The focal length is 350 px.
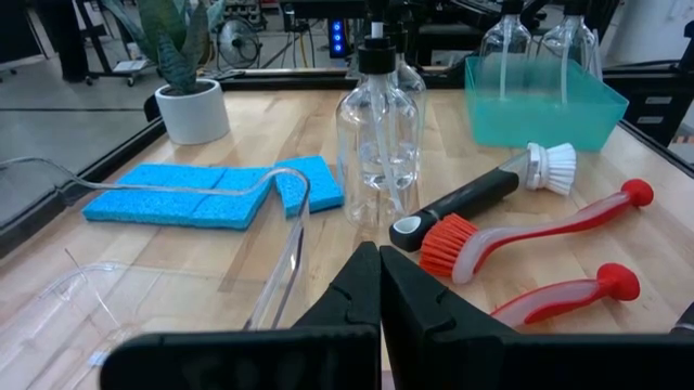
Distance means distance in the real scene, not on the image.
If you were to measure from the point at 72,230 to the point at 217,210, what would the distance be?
16.4 centimetres

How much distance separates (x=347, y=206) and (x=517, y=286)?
176 mm

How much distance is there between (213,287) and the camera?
314mm

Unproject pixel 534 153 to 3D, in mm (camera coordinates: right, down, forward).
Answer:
(214, -53, 406)

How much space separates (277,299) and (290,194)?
0.430ft

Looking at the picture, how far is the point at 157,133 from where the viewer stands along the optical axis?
22.76 inches

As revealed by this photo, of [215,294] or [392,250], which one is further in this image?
[215,294]

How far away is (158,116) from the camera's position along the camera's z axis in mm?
605

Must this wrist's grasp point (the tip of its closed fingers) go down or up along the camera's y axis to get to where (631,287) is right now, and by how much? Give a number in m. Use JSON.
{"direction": "down", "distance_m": 0.050}

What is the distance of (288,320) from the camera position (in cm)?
28.4

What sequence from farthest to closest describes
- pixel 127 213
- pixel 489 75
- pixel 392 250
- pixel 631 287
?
pixel 489 75, pixel 127 213, pixel 631 287, pixel 392 250

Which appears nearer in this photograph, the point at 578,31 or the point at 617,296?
the point at 617,296

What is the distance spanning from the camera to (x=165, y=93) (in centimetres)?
53.8

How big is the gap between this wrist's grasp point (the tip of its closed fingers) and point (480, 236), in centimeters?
23.7

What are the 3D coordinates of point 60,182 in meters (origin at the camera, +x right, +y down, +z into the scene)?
(-0.359, -0.020, 0.430)

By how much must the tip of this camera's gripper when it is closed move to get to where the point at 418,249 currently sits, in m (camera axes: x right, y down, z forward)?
(0.055, 0.030, 0.226)

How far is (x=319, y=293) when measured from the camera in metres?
0.31

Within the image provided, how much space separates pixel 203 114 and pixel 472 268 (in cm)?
44.6

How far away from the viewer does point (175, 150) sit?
0.53 meters

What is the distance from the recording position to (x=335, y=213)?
390 mm

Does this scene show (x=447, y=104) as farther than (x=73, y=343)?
Yes

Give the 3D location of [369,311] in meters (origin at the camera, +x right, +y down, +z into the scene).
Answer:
(0.004, 0.021, 0.065)

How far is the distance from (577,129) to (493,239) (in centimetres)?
26.5

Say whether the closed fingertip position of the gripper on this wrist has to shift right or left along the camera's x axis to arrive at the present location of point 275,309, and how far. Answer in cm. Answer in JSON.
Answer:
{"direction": "left", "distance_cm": 7.2}

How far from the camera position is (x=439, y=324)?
6.1 centimetres

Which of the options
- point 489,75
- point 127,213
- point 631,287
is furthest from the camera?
point 489,75

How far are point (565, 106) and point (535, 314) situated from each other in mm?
314
